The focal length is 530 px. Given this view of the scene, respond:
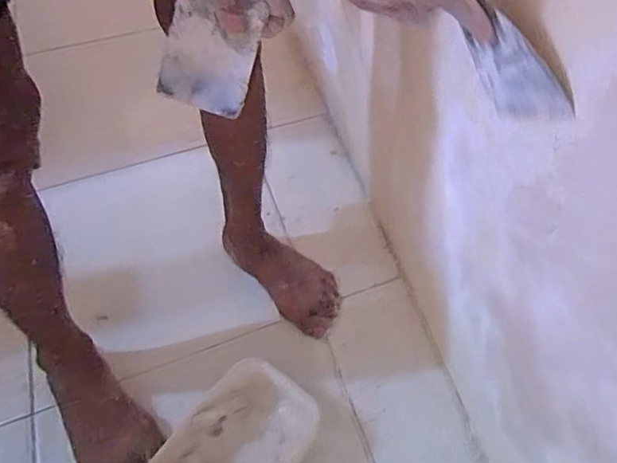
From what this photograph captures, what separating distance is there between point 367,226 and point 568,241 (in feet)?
1.901

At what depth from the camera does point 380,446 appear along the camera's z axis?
732 mm

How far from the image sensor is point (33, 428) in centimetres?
79.3

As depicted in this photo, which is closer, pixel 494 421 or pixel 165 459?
pixel 494 421

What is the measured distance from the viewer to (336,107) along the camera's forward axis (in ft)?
3.293

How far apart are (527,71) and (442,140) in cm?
21.0

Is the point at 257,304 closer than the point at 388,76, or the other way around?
the point at 388,76

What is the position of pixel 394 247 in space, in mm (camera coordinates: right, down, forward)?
(143, 25, 859)

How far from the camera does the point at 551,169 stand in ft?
1.142

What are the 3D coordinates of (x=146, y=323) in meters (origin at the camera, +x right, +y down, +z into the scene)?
(-0.231, 0.132, 0.840)

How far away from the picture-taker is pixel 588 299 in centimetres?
34.8

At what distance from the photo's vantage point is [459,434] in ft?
2.387

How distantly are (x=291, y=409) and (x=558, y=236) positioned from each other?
0.480m

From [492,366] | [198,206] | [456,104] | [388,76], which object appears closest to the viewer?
[456,104]

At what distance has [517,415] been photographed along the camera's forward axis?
1.754 ft

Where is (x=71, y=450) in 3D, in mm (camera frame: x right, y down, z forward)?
(-304, 284, 779)

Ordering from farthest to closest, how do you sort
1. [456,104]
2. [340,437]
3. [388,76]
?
[340,437] > [388,76] > [456,104]

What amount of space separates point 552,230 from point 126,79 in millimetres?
1008

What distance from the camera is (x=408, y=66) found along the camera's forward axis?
570 mm

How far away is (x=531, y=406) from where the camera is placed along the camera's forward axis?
0.493m

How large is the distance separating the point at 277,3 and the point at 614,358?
37.8 cm

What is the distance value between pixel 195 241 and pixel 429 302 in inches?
16.49

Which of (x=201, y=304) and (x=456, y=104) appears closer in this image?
(x=456, y=104)
